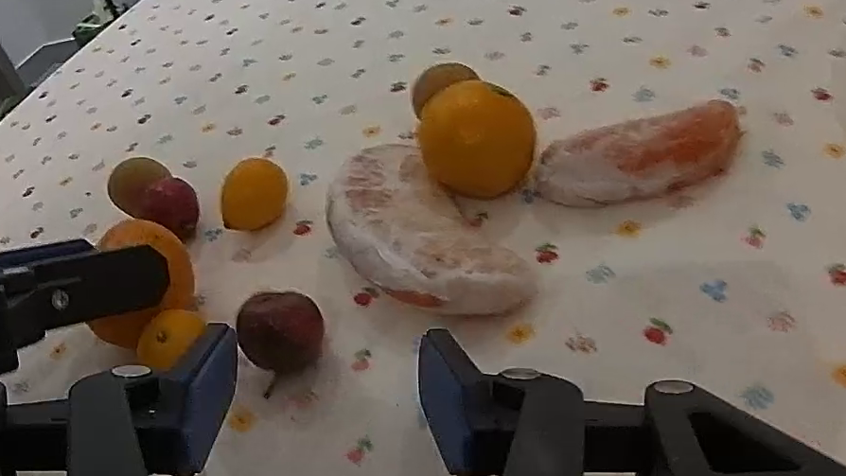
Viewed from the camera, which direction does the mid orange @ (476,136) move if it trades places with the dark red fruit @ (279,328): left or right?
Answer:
Left.
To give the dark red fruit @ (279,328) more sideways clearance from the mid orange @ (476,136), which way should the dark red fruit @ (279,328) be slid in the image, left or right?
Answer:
Left.
